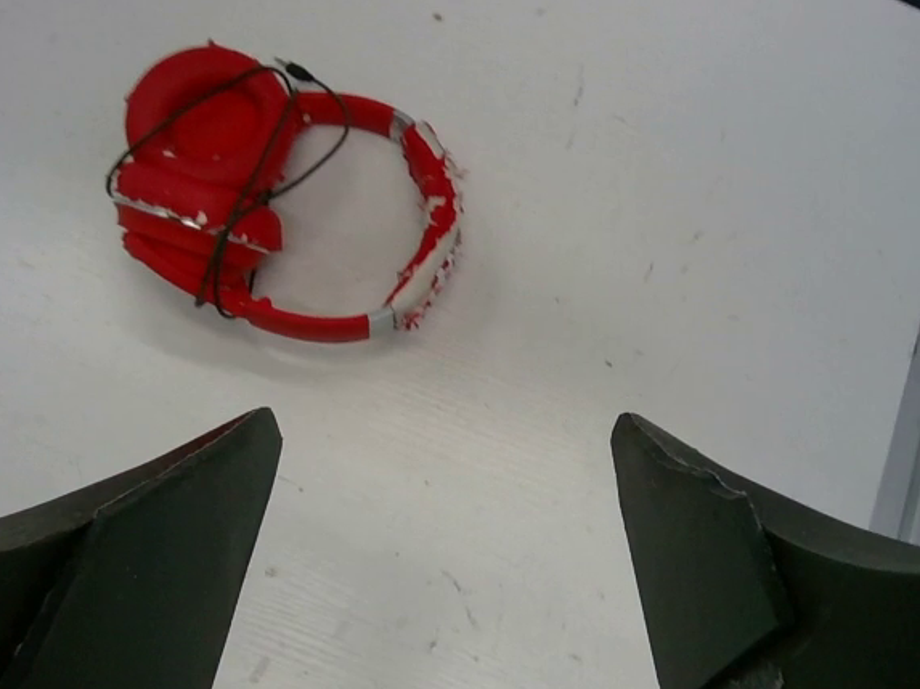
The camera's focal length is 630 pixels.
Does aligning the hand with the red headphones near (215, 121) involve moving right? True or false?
false
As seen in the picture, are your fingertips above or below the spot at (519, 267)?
In the picture, the fingertips are below the spot at (519, 267).
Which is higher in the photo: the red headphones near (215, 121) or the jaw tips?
The red headphones near (215, 121) is higher in the photo.
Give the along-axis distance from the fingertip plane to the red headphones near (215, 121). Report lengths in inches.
Close to 9.3 inches.
